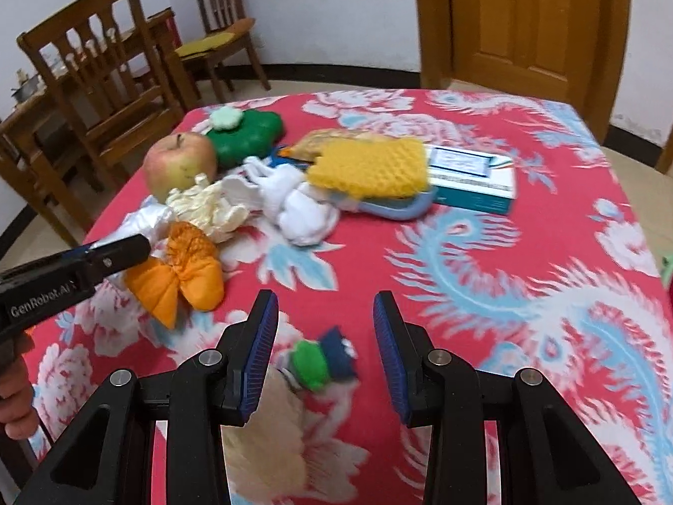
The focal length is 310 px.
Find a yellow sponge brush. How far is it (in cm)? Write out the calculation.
Pixel: (368, 169)
Endpoints: (307, 168), (427, 165)
Apparent span = √((427 − 307)² + (168 − 165)²) = 120 px
True span ≈ 8.3 cm
Distance from the camera = focal length × true span ÷ apparent span = 310 × 8.3 ÷ 120 = 21.4 cm
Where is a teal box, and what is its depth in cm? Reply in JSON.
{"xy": [474, 176], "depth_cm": 21.0}
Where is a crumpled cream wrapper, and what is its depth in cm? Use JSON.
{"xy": [208, 206], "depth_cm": 20.9}
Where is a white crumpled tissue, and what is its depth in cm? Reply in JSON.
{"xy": [295, 201], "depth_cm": 20.8}
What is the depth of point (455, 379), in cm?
6.6
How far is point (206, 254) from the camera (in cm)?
19.5
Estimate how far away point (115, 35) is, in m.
0.650
